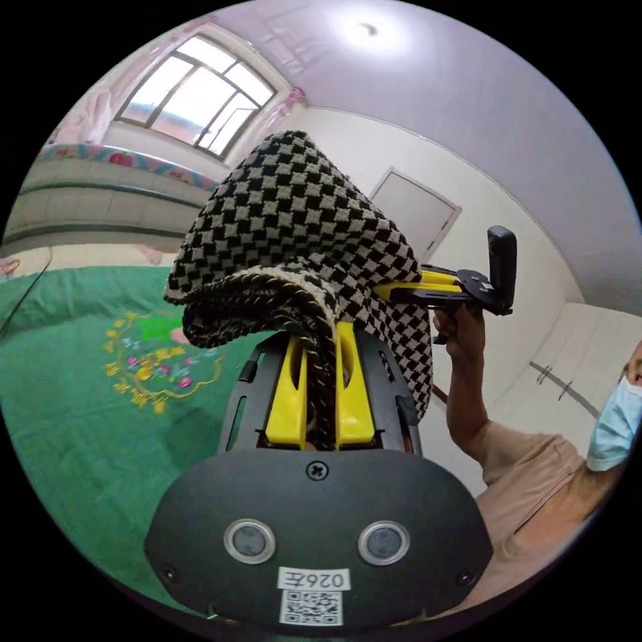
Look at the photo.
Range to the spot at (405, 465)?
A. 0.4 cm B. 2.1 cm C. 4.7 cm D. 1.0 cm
C
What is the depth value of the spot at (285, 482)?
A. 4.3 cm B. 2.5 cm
A
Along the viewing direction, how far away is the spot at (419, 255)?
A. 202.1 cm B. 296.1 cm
A
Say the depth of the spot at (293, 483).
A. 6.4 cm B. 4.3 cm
B
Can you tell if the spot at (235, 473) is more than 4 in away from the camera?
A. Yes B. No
B
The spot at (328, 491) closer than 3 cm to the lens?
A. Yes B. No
B
